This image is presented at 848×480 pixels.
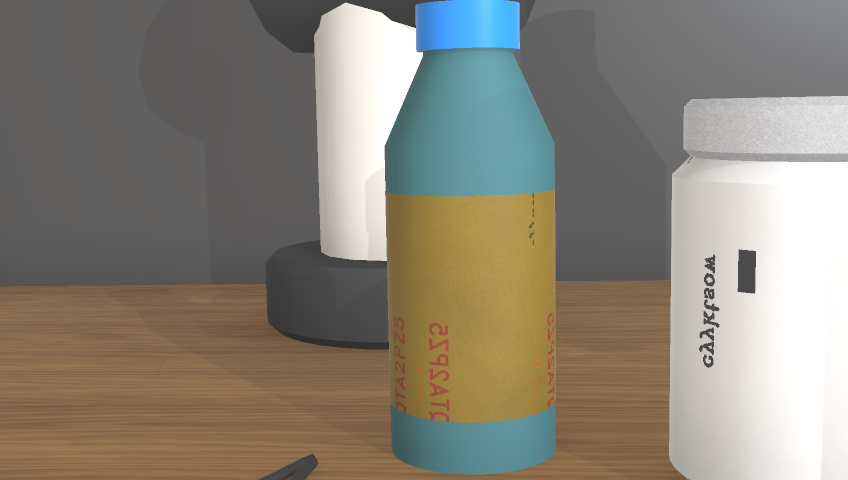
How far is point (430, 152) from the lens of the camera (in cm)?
28.8

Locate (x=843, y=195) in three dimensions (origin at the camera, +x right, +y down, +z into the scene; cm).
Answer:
(9.5, -1.0, 23.9)

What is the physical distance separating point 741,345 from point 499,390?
0.231 ft

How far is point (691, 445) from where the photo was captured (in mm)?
271

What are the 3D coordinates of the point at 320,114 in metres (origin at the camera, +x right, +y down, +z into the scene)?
(-0.048, -0.058, 0.487)

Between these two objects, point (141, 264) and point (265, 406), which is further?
point (141, 264)

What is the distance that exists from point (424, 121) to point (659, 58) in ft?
1.116

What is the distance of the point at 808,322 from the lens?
24.5cm

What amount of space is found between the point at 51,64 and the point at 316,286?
26.7cm

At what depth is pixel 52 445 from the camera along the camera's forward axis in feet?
1.083

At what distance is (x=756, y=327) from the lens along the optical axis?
0.251 m

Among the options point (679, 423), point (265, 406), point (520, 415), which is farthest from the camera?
point (265, 406)

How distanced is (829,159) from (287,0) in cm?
29.3

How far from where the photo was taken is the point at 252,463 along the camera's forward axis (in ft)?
1.016

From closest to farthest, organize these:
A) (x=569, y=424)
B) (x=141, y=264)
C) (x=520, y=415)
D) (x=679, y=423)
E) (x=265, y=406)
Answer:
(x=679, y=423) < (x=520, y=415) < (x=569, y=424) < (x=265, y=406) < (x=141, y=264)

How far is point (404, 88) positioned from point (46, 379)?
19.0 centimetres

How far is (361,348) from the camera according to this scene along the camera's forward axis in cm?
45.3

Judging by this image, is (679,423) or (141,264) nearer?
(679,423)

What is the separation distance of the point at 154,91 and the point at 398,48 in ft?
0.706

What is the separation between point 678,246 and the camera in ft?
0.897

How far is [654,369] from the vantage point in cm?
40.9

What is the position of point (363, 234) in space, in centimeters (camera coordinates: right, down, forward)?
(-2.7, -0.2, 47.2)
